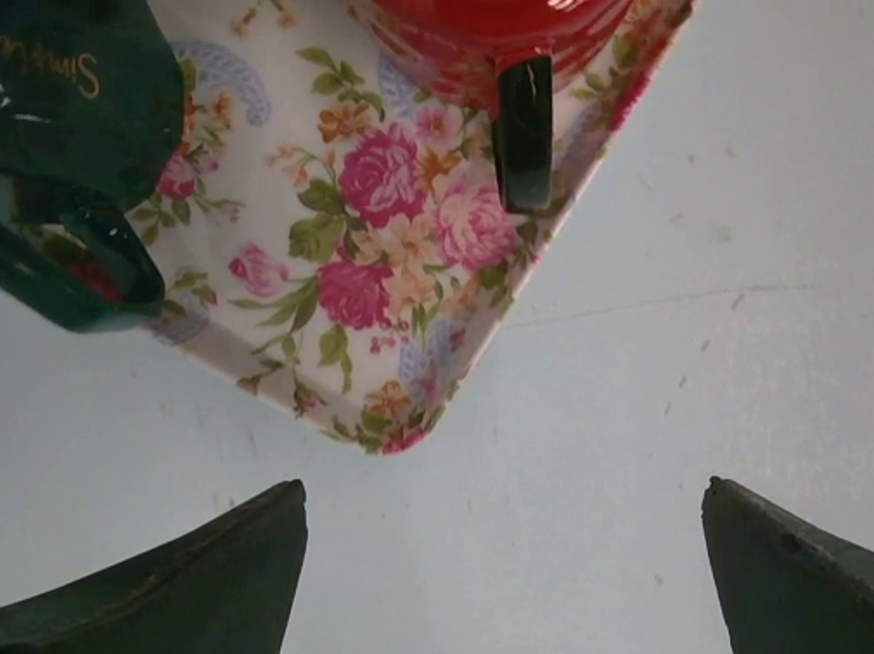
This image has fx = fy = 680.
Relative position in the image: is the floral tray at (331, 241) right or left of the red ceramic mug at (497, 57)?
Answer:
Left
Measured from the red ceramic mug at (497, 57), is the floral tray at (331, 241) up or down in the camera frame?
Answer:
Down
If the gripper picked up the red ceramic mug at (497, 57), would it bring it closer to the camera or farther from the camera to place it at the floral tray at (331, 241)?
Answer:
Farther
